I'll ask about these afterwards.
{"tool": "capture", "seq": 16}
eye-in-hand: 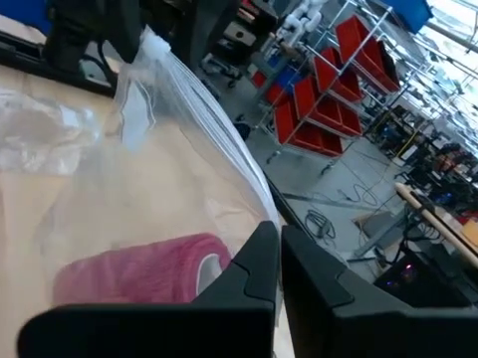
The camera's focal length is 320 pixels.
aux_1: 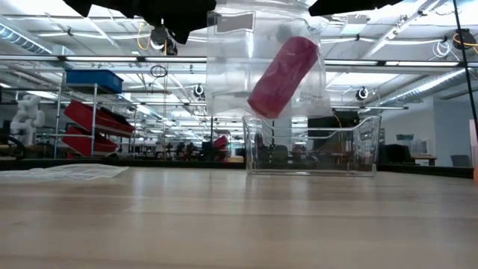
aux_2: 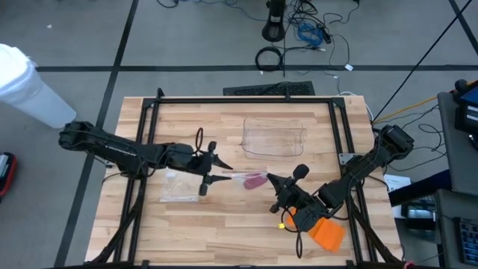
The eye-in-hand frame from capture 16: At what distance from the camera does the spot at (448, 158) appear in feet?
13.0ft.
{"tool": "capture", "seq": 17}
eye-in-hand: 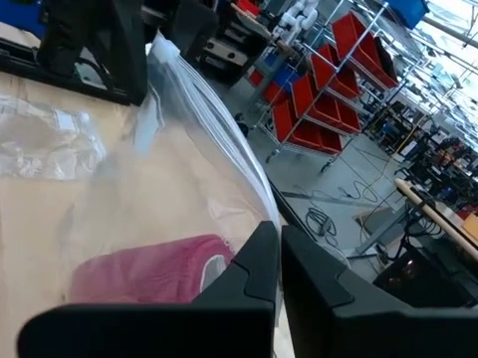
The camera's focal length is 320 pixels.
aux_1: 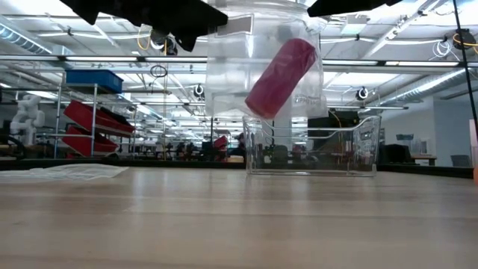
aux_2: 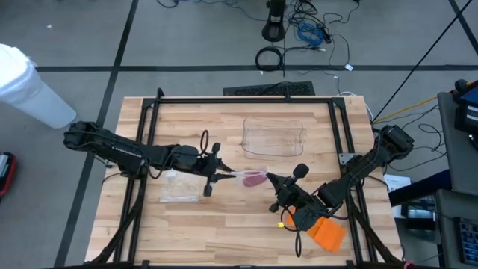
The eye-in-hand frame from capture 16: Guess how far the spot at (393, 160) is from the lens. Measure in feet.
14.4ft.
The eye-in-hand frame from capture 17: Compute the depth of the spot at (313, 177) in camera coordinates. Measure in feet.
12.0ft.
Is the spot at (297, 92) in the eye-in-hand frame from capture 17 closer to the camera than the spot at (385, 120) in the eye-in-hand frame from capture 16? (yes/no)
Yes.
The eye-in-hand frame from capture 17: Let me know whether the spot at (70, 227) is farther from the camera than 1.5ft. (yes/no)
No.
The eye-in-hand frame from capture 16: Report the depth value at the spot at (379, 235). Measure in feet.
9.2ft.
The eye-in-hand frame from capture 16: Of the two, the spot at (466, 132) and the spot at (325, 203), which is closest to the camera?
The spot at (325, 203).
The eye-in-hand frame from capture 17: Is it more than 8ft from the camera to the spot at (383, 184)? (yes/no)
Yes.
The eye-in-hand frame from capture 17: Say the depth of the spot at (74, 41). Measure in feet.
0.7ft.
